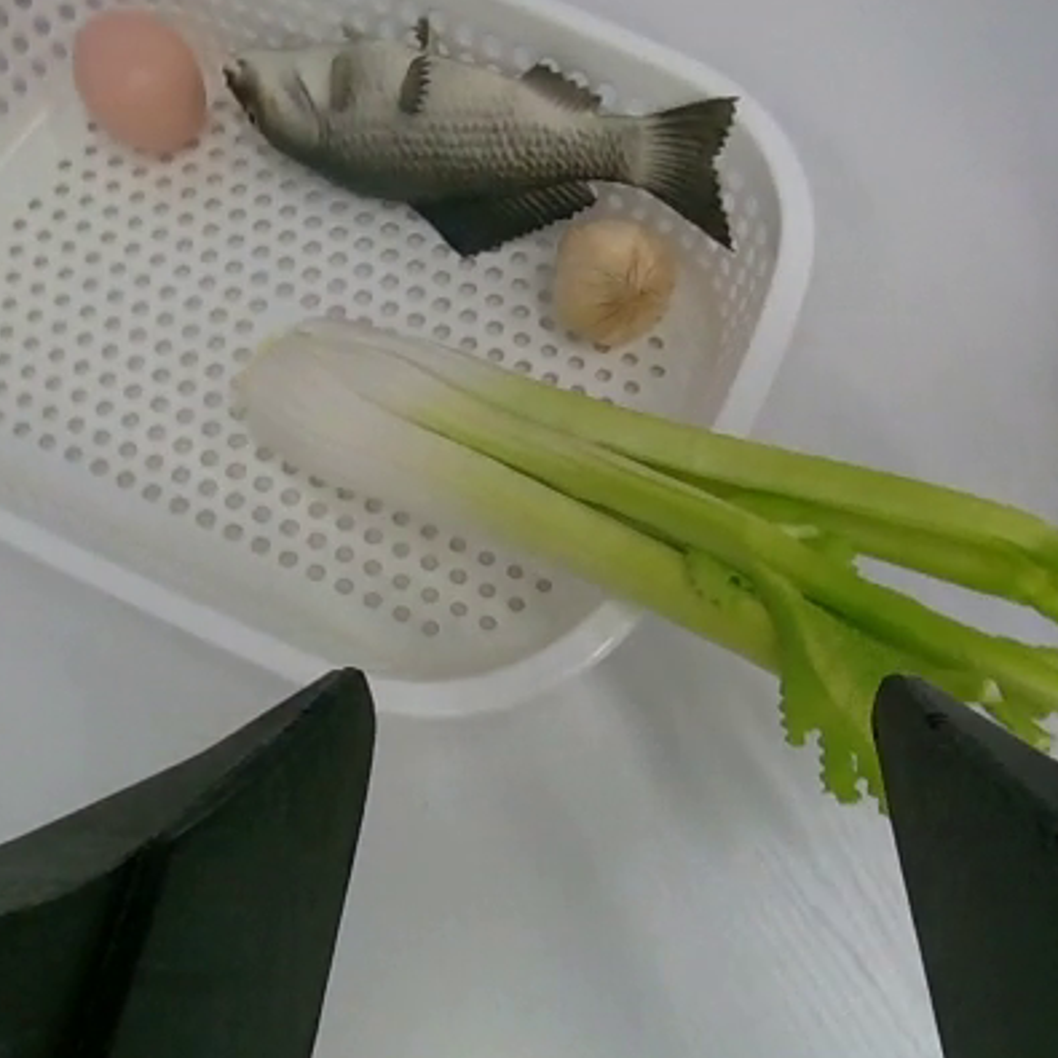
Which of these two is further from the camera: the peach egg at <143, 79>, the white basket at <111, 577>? The peach egg.
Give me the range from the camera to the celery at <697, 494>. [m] 0.271 meters.
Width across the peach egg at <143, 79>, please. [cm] 4.6 centimeters.
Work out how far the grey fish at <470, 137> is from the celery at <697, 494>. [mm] 187 millimeters.
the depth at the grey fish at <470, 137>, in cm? 37.4 centimeters.
